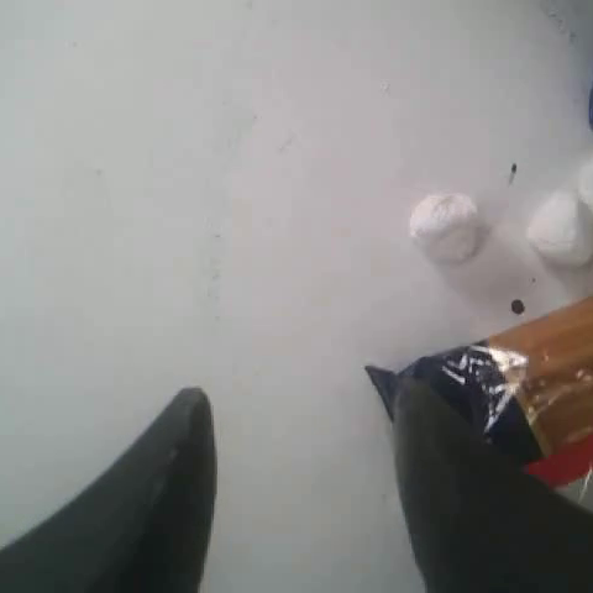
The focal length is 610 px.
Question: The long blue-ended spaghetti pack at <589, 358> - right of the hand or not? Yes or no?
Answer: yes

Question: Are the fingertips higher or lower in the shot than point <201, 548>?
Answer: higher

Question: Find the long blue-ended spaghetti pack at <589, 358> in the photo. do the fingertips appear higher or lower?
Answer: lower

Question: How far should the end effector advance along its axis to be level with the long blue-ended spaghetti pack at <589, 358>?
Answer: 53 mm

